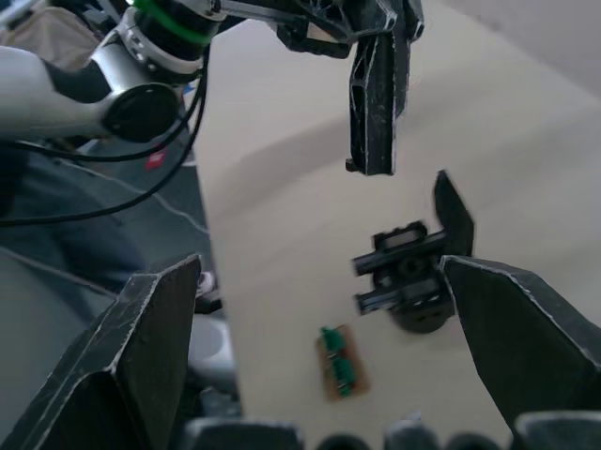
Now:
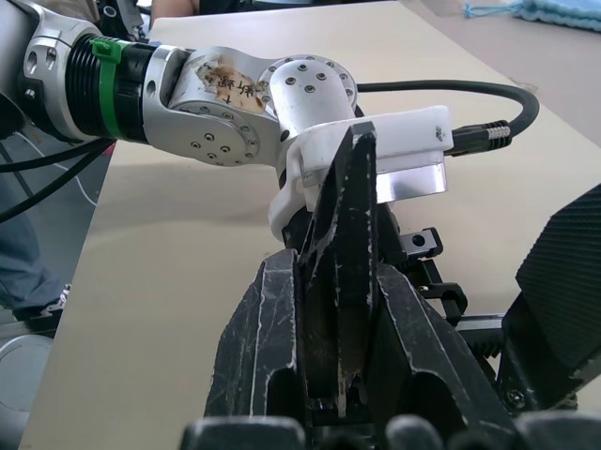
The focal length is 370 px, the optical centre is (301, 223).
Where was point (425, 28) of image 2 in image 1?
out of view
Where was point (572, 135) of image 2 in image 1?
[526, 65]
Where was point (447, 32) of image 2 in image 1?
out of view
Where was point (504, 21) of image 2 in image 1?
out of view
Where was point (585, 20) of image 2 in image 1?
out of view
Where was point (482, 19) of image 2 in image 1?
out of view
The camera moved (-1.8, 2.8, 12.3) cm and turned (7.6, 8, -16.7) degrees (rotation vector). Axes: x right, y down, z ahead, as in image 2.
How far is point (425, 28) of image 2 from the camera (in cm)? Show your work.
Same point in image 1: out of view, so can't triangulate
Estimated depth ≈ 51.4 cm
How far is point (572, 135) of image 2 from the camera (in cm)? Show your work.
Same point in image 1: (526, 65)
Lens distortion: small
Without the rotation = (526, 65) rotated by (-7.6, -8, 16.7) degrees = (479, 184)
Shift in x = 479 - 572 = -93 px
Pixels from centre = 479 - 301 = 178 px
Depth = (focal length · move right - pixels from centre · move ahead) / shift = (370 · (-1.8) - 178 · 12.3) / (-93) = (-666 - 2189.4) / (-93) = -2855.4 / (-93) = 30.7 cm
